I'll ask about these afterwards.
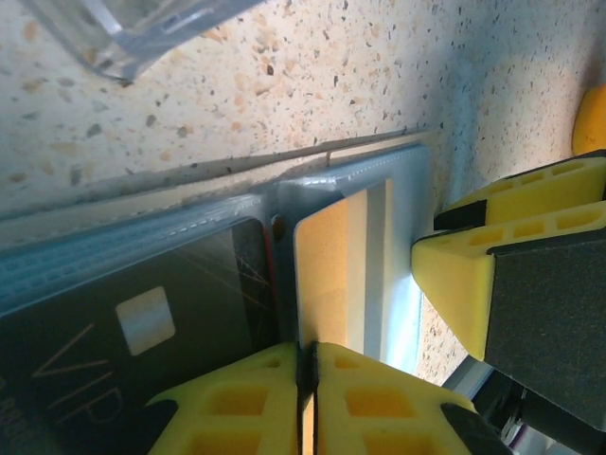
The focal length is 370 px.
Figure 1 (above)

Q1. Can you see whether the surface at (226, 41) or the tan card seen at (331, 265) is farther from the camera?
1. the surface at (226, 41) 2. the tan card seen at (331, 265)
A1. 2. the tan card seen at (331, 265)

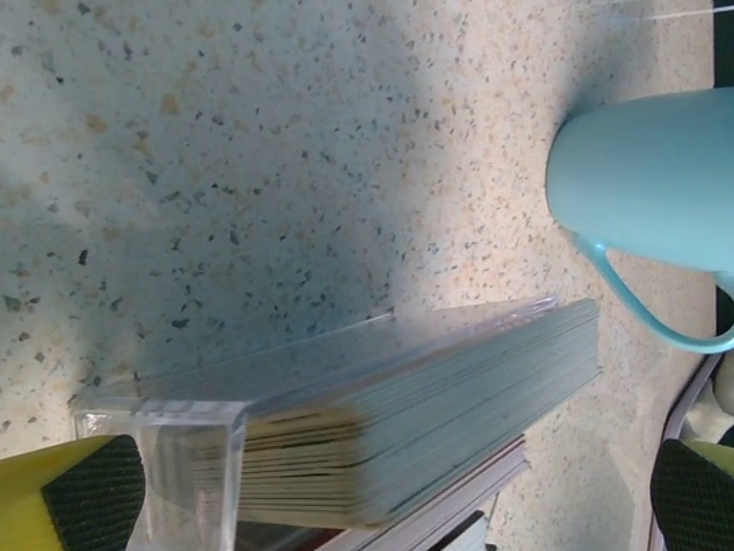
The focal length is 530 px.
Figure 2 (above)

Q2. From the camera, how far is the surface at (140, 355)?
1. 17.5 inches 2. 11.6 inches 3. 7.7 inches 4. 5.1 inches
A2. 4. 5.1 inches

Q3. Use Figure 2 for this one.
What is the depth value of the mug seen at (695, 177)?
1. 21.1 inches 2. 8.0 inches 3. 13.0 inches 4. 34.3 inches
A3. 2. 8.0 inches

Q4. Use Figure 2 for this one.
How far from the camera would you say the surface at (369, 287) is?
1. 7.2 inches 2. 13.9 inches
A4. 1. 7.2 inches

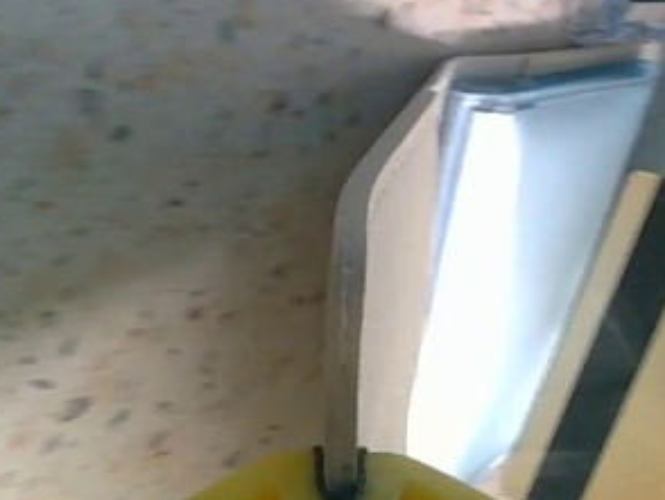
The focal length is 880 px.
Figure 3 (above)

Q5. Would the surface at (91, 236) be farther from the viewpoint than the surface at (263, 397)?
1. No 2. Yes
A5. 1. No

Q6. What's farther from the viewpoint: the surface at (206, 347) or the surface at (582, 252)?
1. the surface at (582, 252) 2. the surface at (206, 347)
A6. 1. the surface at (582, 252)

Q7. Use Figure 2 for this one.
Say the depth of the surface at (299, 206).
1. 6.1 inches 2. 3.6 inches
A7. 1. 6.1 inches

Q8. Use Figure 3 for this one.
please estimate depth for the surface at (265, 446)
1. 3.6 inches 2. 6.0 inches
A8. 2. 6.0 inches

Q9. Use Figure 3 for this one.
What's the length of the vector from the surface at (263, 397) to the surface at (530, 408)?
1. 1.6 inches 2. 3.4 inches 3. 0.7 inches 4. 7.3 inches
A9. 2. 3.4 inches

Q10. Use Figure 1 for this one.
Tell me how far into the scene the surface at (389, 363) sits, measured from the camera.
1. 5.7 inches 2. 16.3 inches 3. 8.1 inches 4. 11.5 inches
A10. 1. 5.7 inches

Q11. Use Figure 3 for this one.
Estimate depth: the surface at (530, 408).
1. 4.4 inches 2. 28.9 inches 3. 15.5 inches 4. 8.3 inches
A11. 4. 8.3 inches

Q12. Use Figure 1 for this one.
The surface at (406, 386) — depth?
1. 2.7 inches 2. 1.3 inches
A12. 1. 2.7 inches

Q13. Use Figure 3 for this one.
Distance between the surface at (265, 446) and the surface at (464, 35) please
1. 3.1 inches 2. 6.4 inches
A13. 1. 3.1 inches

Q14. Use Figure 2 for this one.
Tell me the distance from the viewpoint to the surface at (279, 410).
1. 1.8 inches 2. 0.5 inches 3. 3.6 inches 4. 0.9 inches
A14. 3. 3.6 inches

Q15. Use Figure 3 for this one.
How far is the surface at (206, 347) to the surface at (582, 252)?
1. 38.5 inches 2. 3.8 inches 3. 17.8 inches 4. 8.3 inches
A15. 2. 3.8 inches

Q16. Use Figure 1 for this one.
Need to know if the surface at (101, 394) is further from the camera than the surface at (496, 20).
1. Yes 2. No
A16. 2. No

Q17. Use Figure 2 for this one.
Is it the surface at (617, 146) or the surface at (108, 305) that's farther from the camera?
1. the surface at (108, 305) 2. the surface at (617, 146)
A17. 2. the surface at (617, 146)

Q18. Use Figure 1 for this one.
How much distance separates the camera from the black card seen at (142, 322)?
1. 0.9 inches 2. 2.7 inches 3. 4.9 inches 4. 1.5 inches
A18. 2. 2.7 inches

